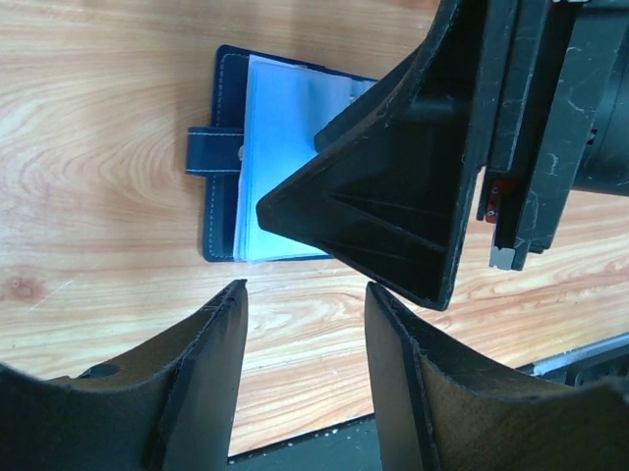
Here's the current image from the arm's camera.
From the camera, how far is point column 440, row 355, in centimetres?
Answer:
8.5 centimetres
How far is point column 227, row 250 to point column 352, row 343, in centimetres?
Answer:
10.9 centimetres
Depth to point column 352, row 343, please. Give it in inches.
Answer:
10.7 inches
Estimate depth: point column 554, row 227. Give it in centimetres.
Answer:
12.3 centimetres
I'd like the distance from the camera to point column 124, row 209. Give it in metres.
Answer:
0.196 metres
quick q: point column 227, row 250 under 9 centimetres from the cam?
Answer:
no
